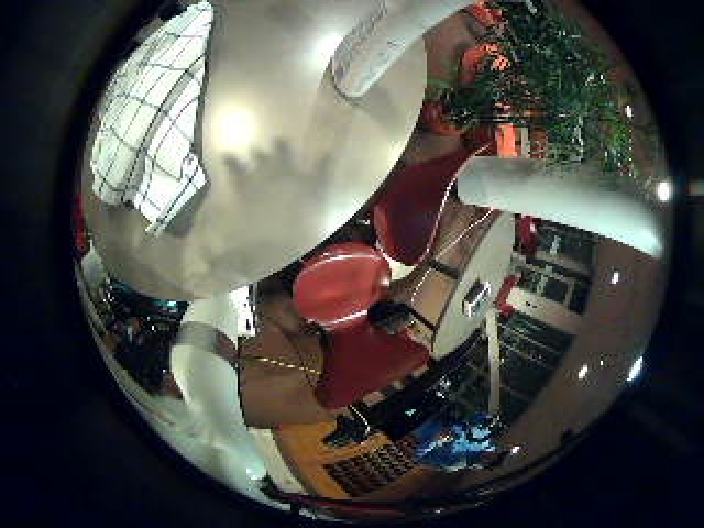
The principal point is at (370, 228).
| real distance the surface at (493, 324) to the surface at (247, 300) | 421.8 cm |
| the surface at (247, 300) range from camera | 25.3 cm |
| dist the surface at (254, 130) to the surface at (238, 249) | 16.4 cm |
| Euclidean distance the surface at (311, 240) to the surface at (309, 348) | 142.6 cm |
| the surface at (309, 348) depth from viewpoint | 111.1 cm |
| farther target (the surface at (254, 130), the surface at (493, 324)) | The surface at (493, 324) |
